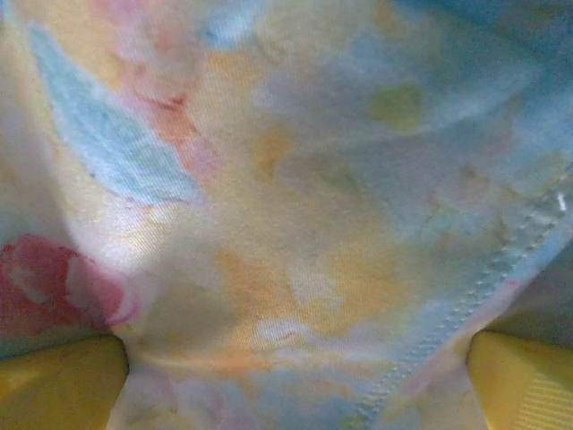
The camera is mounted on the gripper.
The 3D distance between pixel (x=197, y=273) and pixel (x=72, y=339) comes to 3.7 centimetres.
Pixel (x=124, y=81) is at a depth of 6.9 centimetres.
In camera coordinates, pixel (x=529, y=70) has a depth of 6.8 centimetres.
The distance between the lens and pixel (x=133, y=215) is 7.9 centimetres.
